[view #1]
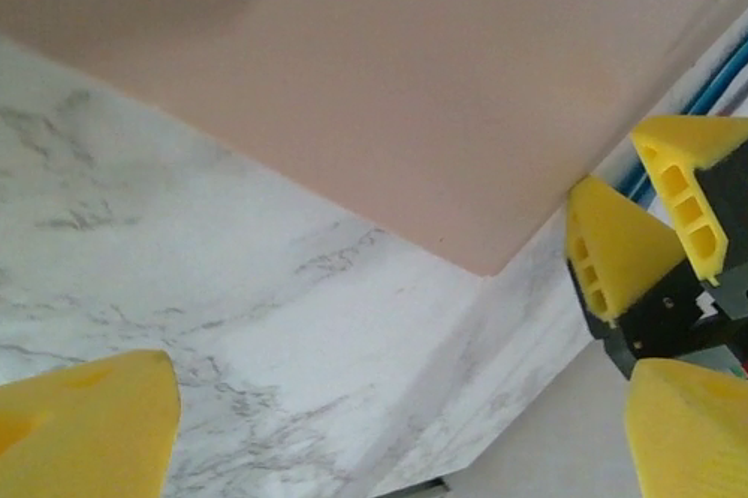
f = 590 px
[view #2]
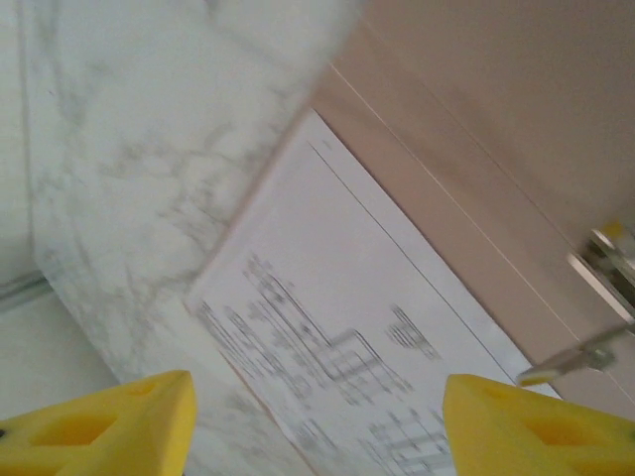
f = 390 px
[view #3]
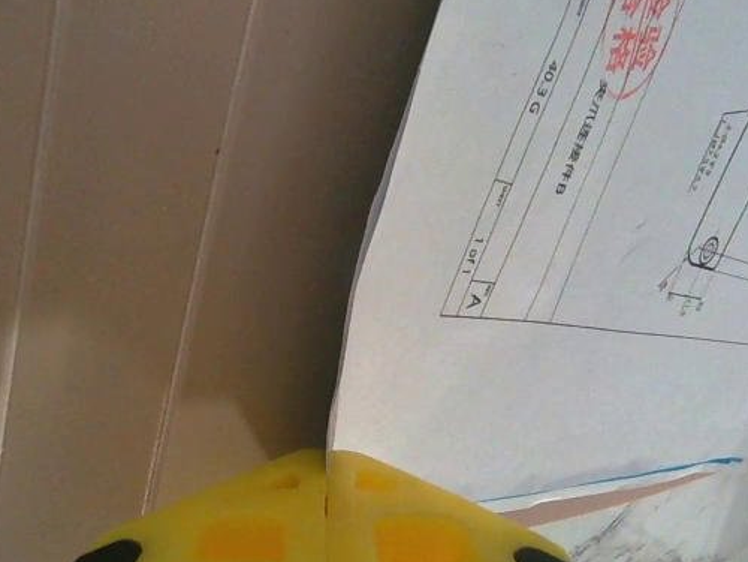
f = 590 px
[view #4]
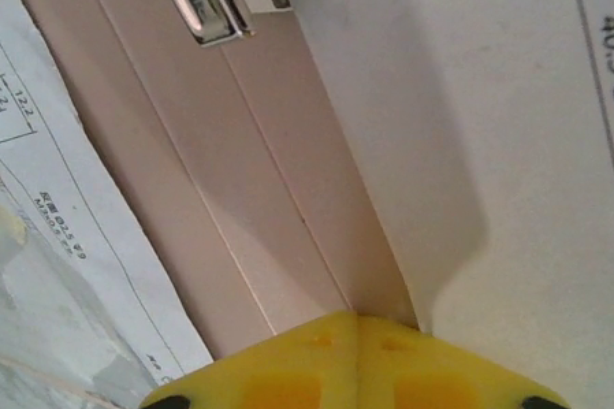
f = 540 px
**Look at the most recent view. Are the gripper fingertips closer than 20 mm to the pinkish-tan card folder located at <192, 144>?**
no

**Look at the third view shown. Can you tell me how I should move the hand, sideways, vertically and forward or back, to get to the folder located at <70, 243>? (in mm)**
left 31 mm; up 44 mm; back 5 mm

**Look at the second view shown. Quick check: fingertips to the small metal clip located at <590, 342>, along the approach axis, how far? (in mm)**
37 mm

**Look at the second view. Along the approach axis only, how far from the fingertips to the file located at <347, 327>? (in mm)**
99 mm

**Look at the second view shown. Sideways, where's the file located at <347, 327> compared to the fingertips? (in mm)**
right 14 mm

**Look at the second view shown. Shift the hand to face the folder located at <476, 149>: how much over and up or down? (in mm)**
right 52 mm; up 46 mm

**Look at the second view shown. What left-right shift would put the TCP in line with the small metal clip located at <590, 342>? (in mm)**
right 92 mm

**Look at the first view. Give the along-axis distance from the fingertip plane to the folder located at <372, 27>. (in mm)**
53 mm

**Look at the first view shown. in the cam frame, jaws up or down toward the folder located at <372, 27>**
up

